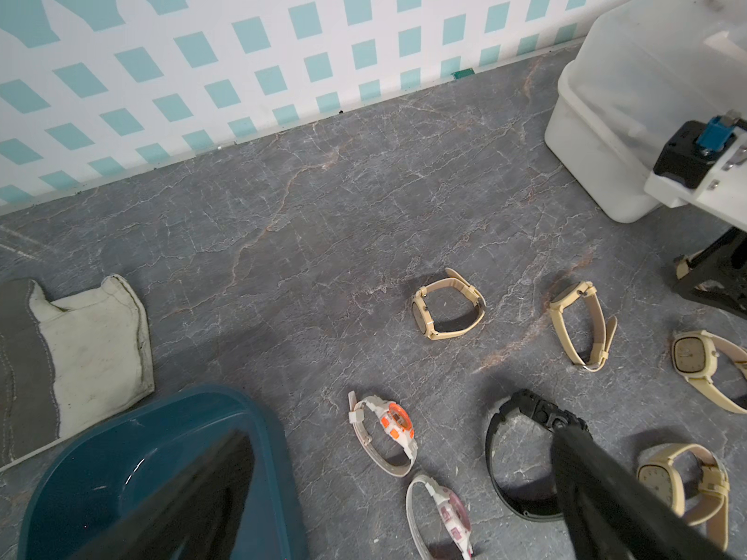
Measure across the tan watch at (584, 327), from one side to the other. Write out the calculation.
True span ≈ 4.8 cm
Edges: (561, 344), (603, 315)
Span in pixels = √((603 − 561)² + (344 − 315)²) = 51 px
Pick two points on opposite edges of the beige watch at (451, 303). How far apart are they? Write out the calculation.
True span ≈ 6.7 cm
Edges: (419, 328), (474, 286)
Span in pixels = √((474 − 419)² + (328 − 286)²) = 69 px
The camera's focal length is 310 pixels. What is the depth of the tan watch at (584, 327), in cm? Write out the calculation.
Depth = focal length × true span / span in pixels = 310 × 4.8 / 51 = 29.2 cm
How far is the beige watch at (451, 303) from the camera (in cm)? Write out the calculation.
Depth = focal length × true span / span in pixels = 310 × 6.7 / 69 = 30.1 cm
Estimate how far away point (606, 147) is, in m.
0.301
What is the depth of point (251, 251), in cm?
34.2
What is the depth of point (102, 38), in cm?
30.4
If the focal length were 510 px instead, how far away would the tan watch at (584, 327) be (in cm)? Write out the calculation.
Depth = focal length × true span / span in pixels = 510 × 4.8 / 51 = 48.0 cm
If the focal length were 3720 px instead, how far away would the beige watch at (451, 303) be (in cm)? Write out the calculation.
Depth = focal length × true span / span in pixels = 3720 × 6.7 / 69 = 361.2 cm
